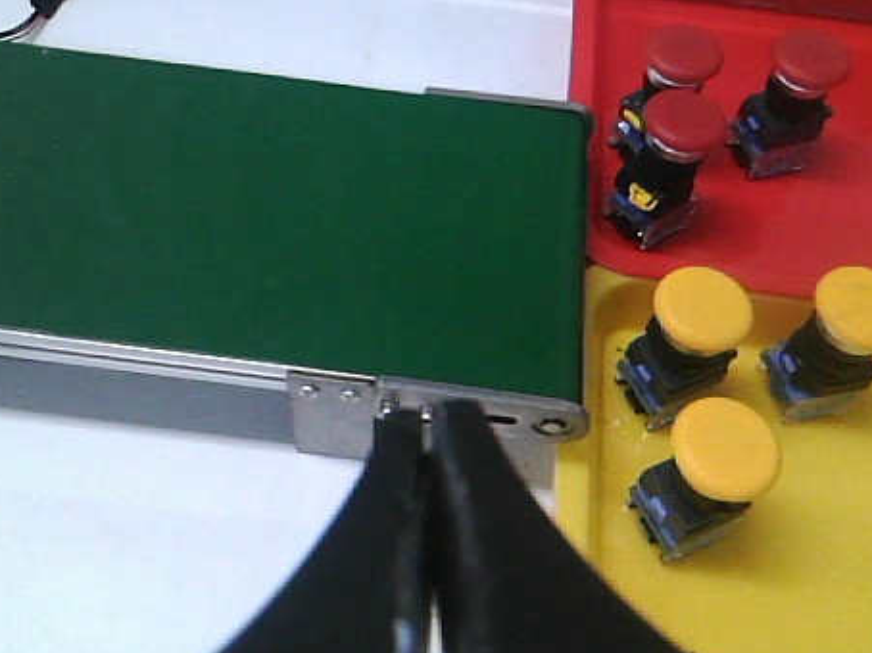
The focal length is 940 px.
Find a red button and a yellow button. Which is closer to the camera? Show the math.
Red button: at (686, 56), depth ≈ 45.2 cm
Yellow button: at (725, 446), depth ≈ 33.3 cm
Depths: 33.3 < 45.2
Closer: yellow button
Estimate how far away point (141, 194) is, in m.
0.396
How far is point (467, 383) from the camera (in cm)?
35.3
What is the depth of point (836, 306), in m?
0.372
